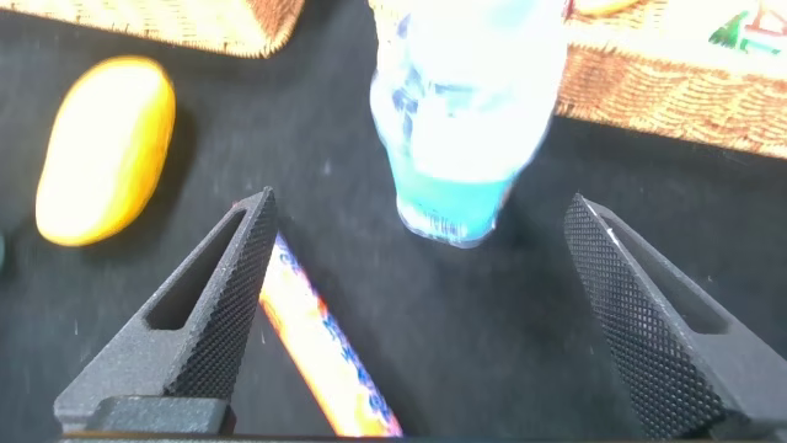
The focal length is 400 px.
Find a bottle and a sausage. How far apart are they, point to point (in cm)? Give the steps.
Bottle: at (467, 111), depth ≈ 11.4 cm
Sausage: at (322, 357), depth ≈ 20.3 cm
Difference across the image ≈ 11.4 cm
Depth difference = 20.3 − 11.4 = 8.9 cm
Straight-line distance = √(difference across the image² + depth difference²) = √(11.4² + 8.9²) = 14.5 cm
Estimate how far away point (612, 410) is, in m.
0.198
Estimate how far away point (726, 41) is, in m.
0.223
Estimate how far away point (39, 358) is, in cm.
24.4
